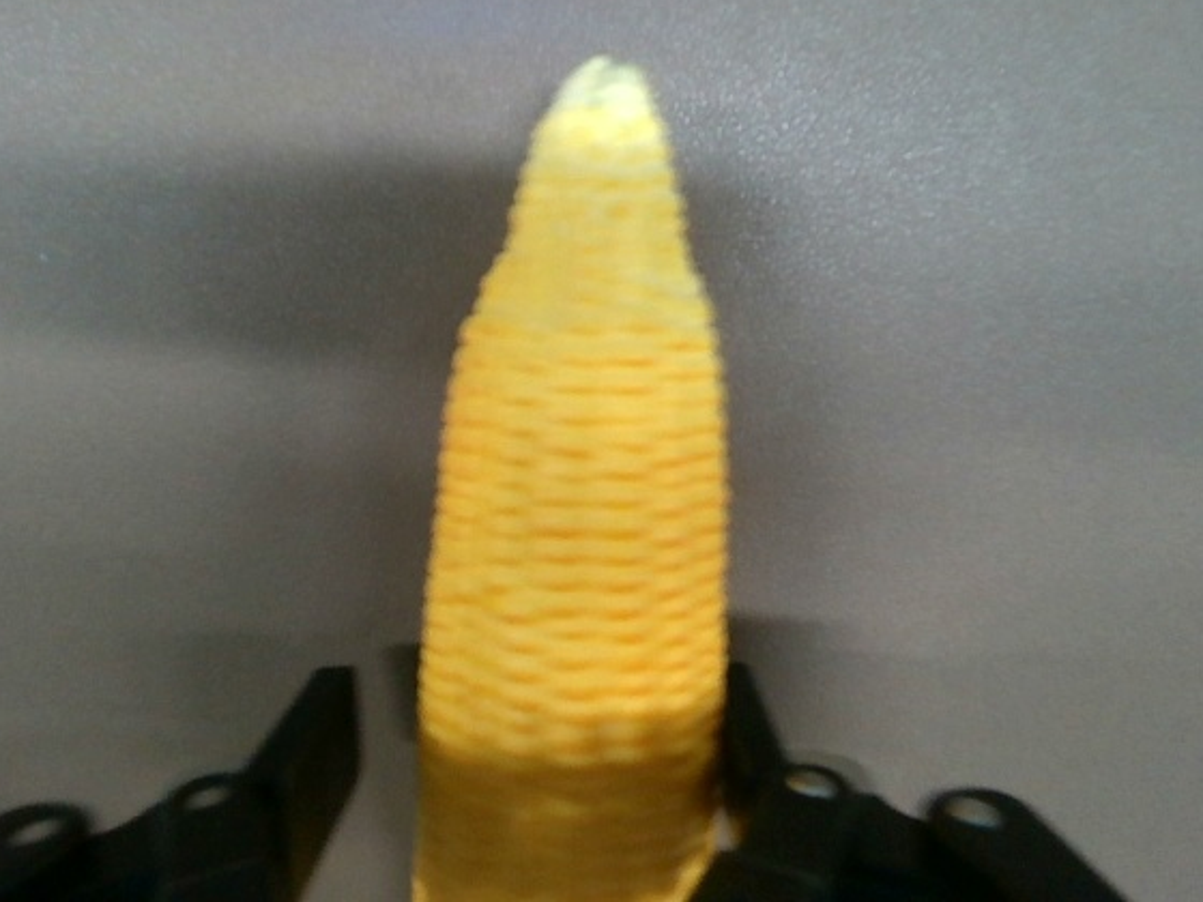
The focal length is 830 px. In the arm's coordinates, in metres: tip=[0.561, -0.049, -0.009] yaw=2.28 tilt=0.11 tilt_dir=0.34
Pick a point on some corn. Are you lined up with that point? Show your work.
Corn: pixel (581, 495)
Going straight down, the gripper lands at: (535, 692)
Gap right in the image ≈ 0.011 m
Gap up in the image ≈ 0.055 m
Image right, in the arm's axes = (cos(yaw), sin(yaw)) = (cos(2.28), sin(2.28)) = (-0.651, 0.759)
Image up, in the arm's axes = (-sin(yaw), cos(yaw)) = (-0.759, -0.651)
Move = gap right * image right + gap up * image up = 0.011 * (-0.651, 0.759) + 0.055 * (-0.759, -0.651) = (-0.049, -0.027) m
New position = tip + move = (0.561, -0.049) + (-0.049, -0.027) = (0.512, -0.076) m
Distance to move = sqrt((-0.049)^2 + (-0.027)^2) = 0.056 m
Lined up (within 0.02 m)? 0.056 >= 0.02, so no
